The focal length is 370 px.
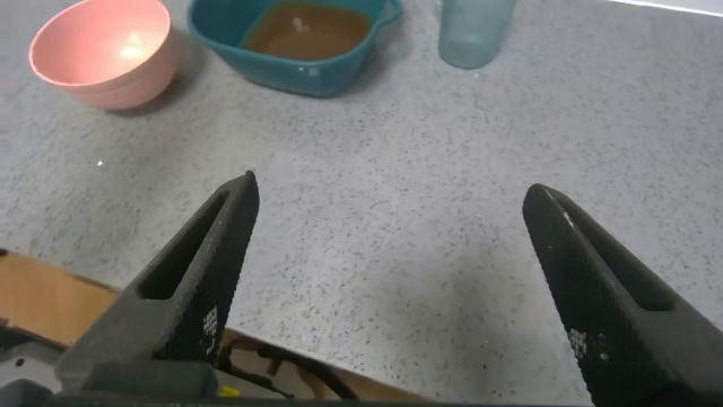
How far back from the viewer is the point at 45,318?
328 millimetres

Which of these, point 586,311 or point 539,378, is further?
point 539,378

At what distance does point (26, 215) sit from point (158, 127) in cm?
15.7

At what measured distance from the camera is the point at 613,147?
390 millimetres

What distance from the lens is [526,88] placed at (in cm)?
43.2

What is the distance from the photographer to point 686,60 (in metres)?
0.446

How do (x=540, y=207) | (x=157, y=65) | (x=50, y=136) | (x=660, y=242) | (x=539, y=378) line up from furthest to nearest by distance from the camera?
(x=50, y=136) → (x=157, y=65) → (x=660, y=242) → (x=539, y=378) → (x=540, y=207)

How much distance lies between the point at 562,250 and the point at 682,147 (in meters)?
0.414

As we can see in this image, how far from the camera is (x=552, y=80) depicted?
43.7 cm

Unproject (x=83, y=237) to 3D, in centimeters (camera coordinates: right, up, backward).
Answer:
(-27.3, -3.0, -35.9)

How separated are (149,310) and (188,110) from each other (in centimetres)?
41.7

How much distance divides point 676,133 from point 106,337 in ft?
1.711

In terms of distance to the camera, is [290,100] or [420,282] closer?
[420,282]

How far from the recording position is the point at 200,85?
453mm

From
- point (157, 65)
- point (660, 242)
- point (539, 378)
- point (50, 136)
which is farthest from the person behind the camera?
point (50, 136)

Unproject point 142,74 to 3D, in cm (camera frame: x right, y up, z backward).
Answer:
(-22.6, 14.0, -38.1)

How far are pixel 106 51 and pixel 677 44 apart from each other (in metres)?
0.713

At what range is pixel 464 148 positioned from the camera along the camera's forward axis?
0.394 meters

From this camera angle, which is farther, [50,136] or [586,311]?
[50,136]

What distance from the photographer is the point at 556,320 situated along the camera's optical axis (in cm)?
30.9

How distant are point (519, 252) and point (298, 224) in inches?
8.24

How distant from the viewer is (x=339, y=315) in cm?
31.7

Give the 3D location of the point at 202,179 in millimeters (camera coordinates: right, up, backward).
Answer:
(-165, 30, -388)
